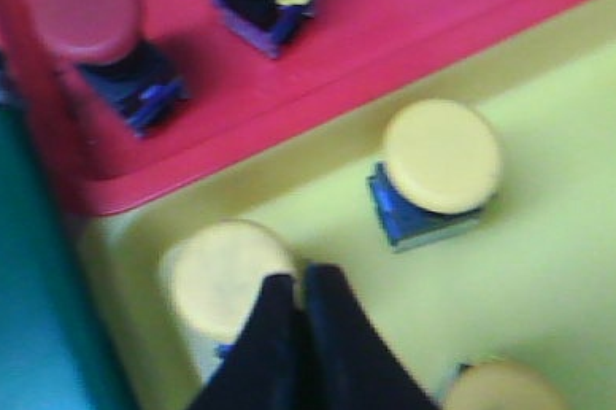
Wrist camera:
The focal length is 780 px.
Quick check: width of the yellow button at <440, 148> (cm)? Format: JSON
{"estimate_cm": 3.7}
